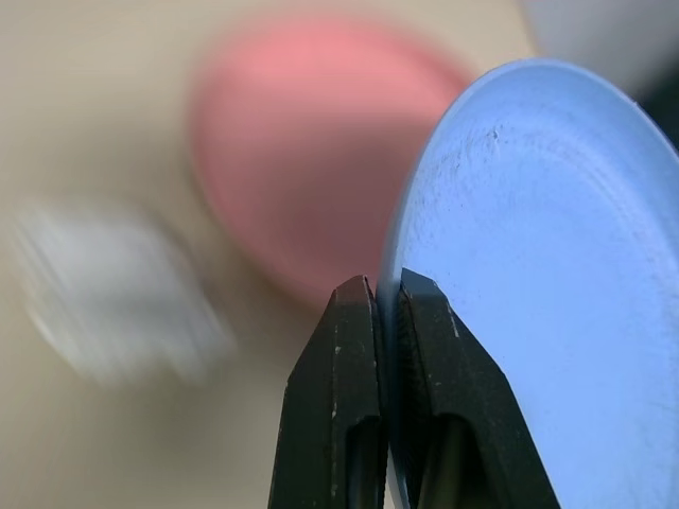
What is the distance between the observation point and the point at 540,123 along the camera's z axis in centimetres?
15.9

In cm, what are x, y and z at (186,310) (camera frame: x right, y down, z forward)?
(-6.2, 2.4, 17.5)

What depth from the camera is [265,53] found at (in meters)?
0.241

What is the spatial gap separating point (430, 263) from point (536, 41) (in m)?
0.368

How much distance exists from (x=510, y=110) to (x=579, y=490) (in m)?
0.127

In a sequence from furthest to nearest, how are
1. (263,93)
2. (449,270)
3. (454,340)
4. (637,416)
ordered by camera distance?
(263,93)
(637,416)
(449,270)
(454,340)

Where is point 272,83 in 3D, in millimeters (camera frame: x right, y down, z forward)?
(-35, -96, 237)

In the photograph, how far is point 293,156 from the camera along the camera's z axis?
22.2 cm

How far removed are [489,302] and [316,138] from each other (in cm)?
14.4

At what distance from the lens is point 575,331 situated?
0.487 feet

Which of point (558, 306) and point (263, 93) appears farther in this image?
point (263, 93)

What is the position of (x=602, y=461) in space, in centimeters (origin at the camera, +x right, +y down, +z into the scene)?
(9.1, 7.1, 14.1)

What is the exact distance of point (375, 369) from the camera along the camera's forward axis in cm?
6.5

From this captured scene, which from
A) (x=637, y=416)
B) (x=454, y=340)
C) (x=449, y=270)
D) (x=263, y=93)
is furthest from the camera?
(x=263, y=93)

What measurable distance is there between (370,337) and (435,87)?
0.261m

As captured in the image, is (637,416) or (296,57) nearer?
(637,416)

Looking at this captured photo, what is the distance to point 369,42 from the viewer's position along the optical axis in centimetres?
28.6

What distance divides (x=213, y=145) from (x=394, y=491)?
181 millimetres

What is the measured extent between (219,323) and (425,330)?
4.85 inches

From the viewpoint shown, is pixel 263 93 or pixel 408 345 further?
pixel 263 93

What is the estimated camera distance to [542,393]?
0.430 feet

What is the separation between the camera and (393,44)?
294 mm

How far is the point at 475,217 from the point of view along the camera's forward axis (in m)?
0.133
